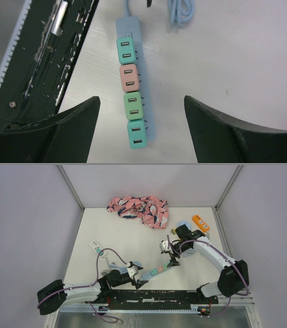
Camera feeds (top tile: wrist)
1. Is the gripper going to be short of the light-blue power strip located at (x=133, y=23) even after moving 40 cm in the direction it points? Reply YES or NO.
NO
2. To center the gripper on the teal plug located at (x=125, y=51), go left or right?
Left
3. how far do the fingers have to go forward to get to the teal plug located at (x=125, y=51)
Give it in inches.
Approx. 3.6 in
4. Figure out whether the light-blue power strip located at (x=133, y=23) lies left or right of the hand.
Left
